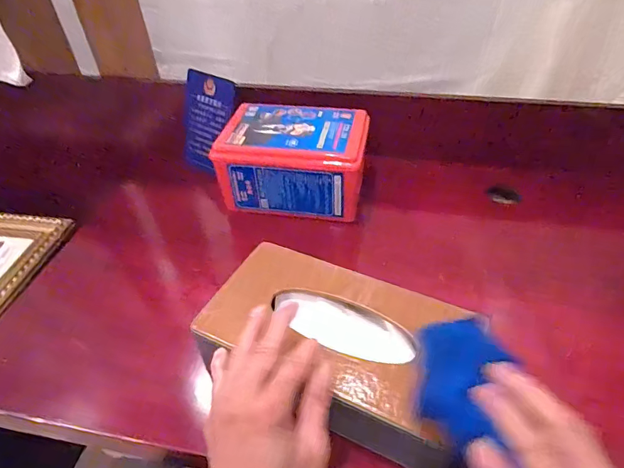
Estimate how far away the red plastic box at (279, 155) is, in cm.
60.6
